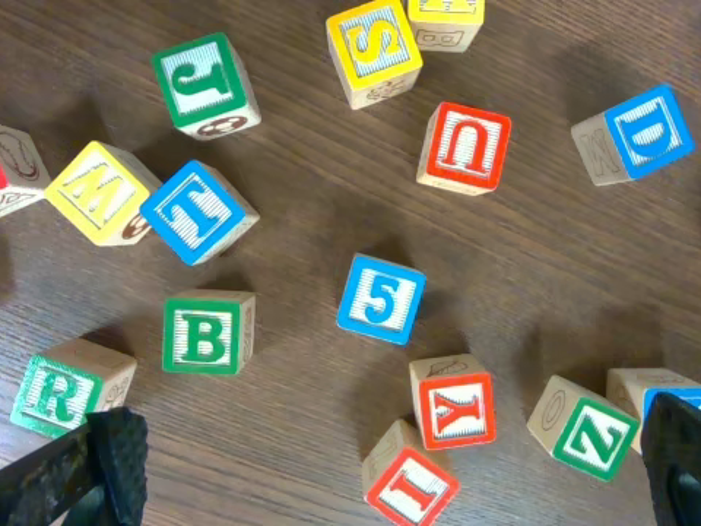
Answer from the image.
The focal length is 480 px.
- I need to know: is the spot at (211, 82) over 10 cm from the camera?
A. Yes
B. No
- A
